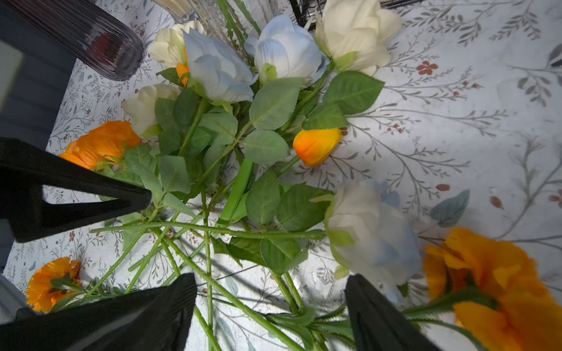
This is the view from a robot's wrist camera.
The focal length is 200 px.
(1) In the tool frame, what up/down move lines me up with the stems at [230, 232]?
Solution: down: 5 centimetres
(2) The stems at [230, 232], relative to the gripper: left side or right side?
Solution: left
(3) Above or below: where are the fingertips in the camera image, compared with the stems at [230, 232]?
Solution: below
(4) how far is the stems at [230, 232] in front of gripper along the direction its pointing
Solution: approximately 8 centimetres
